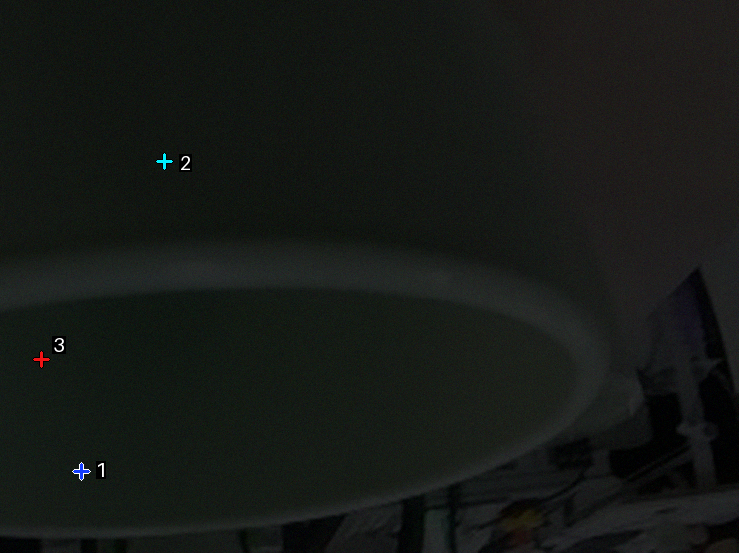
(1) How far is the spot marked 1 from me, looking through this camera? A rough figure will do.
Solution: Roughly 118 mm.
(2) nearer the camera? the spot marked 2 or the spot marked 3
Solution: The spot marked 2.
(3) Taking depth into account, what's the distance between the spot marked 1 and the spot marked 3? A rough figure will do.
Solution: Roughly 14 mm.
